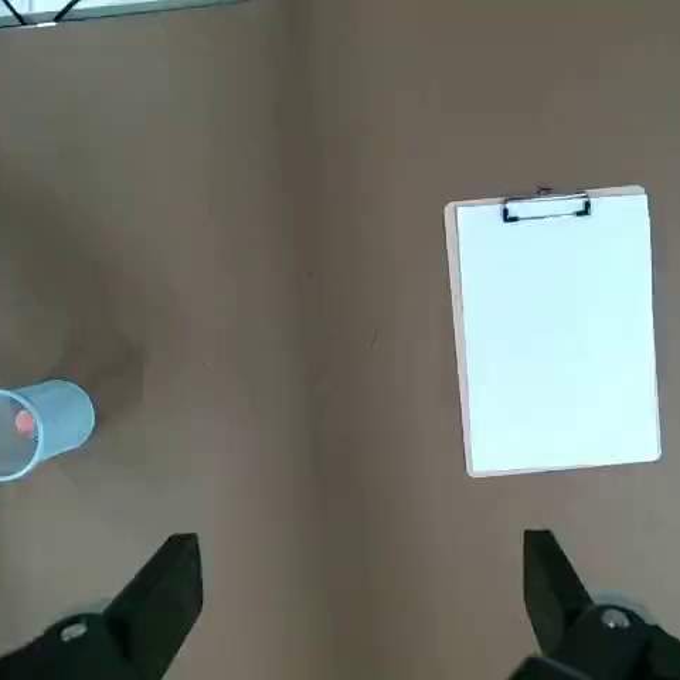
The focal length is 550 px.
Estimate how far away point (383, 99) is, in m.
0.600
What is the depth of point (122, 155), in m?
0.603
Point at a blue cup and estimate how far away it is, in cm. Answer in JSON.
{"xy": [6, 431], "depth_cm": 56.8}
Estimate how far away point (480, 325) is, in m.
0.615
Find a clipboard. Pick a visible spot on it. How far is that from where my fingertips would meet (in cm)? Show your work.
Where the fingertips would meet: at (367, 534), depth ≈ 15.6 cm
Clipboard: at (551, 268), depth ≈ 61.1 cm
Ahead = object depth − fingertip depth = 61.1 − 15.6 = 45.5 cm
Right of the fingertips ≈ 18.1 cm
Down from the fingertips ≈ -13.7 cm
Straight-line distance = √(ahead² + right² + down²) = √(45.5² + 18.1² + (-13.7)²) = 50.8 cm
